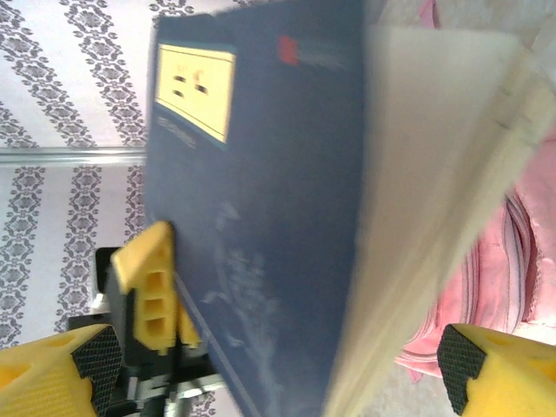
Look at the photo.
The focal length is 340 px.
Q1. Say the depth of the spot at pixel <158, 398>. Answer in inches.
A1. roughly 7.3 in

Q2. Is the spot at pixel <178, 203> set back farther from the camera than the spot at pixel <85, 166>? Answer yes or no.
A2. no

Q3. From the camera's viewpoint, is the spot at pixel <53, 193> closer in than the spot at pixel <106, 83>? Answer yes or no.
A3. no

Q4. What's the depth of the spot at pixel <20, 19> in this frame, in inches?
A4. roughly 21.6 in

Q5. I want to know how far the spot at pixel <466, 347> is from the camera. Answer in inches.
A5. roughly 3.2 in

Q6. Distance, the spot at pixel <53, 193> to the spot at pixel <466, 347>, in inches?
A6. roughly 38.7 in

